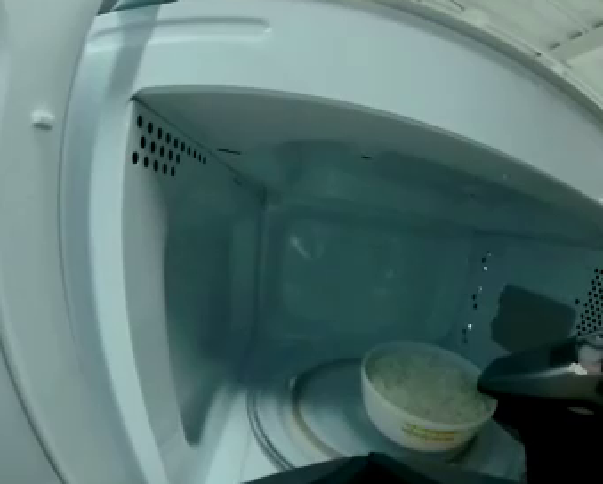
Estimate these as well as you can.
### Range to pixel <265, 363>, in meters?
Approx. 0.27 meters.

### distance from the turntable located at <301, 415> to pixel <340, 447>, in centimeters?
Approx. 5 centimeters.

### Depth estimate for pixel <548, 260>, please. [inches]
Approx. 8 inches.

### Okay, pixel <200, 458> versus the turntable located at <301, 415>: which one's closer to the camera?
Pixel <200, 458>.

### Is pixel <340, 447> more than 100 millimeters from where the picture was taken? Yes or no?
Yes.

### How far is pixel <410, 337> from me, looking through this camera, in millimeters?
Approx. 352 millimeters.

